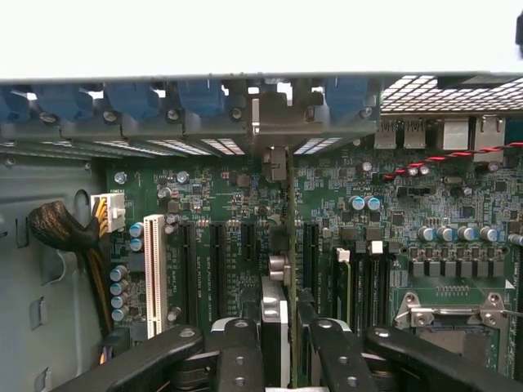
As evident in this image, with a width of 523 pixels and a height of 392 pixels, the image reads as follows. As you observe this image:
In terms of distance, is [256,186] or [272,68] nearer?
[272,68]

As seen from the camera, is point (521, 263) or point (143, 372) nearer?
point (143, 372)

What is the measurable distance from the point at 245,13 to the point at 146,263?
177 millimetres

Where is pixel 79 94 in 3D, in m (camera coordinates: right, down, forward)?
(-0.052, -0.030, 0.091)

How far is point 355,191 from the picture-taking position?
21.1 cm

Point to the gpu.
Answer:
(292, 244)

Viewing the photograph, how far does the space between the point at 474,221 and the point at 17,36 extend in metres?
0.244

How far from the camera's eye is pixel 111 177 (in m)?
0.213

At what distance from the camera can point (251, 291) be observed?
21.7 centimetres

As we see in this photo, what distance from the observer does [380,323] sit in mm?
215

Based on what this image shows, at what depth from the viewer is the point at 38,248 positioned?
0.161m

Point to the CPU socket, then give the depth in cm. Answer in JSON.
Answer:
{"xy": [446, 315], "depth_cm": 21.0}

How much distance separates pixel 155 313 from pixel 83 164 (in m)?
0.105

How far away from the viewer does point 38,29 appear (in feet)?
0.199

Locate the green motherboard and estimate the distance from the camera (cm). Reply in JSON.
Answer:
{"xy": [204, 196], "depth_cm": 21.3}

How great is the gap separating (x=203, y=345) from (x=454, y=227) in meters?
0.186

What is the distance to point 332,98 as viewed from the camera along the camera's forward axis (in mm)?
90

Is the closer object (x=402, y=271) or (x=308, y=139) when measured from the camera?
(x=308, y=139)

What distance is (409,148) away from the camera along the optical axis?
20.5 centimetres

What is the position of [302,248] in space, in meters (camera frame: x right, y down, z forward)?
(0.028, 0.032, 0.212)
